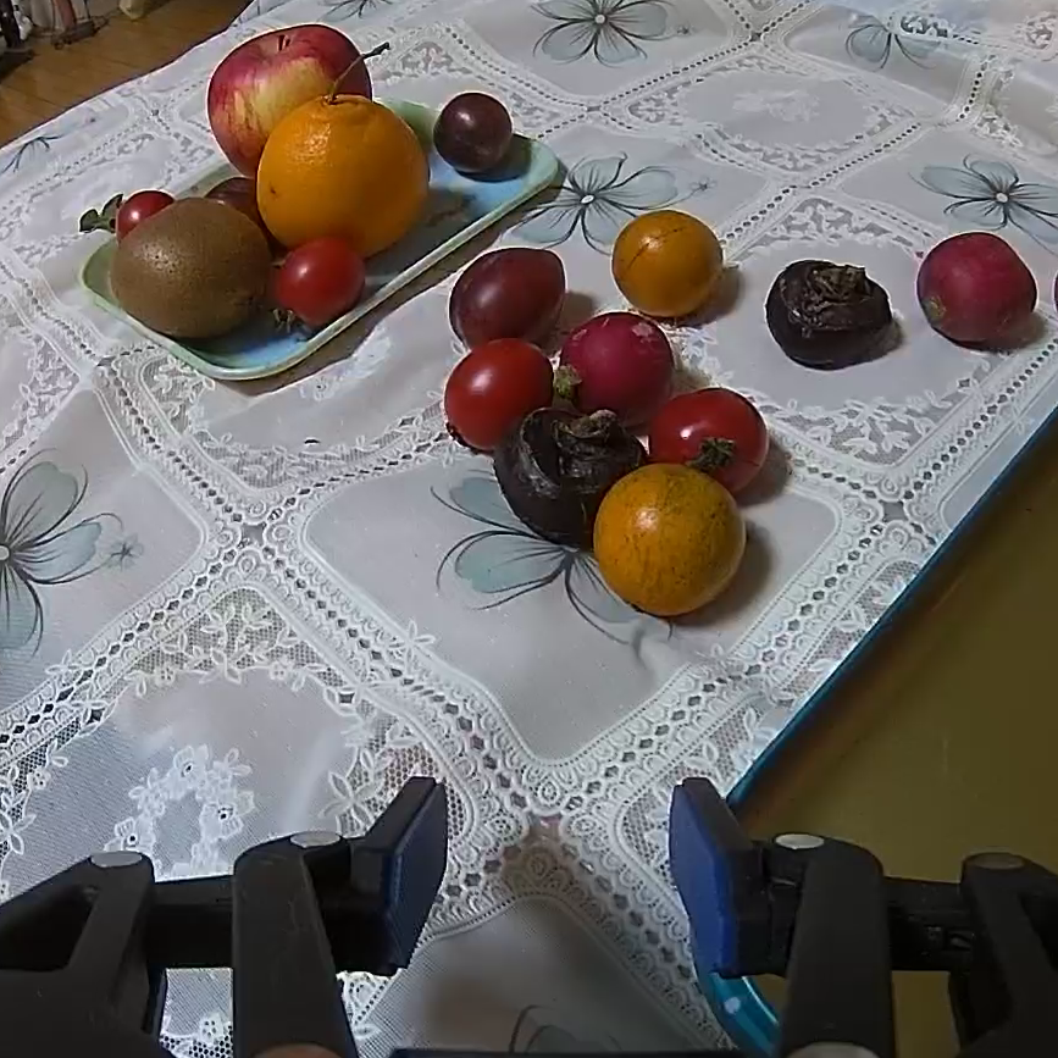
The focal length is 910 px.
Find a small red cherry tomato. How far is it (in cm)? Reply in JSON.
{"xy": [713, 427], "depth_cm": 24.0}
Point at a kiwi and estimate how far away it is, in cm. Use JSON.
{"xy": [190, 272], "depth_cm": 28.9}
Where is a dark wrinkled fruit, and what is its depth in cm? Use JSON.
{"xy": [827, 311], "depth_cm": 27.2}
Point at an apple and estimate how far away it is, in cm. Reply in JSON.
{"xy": [278, 68], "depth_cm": 32.3}
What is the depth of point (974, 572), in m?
0.225
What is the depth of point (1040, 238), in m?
0.325
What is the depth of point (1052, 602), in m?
0.225
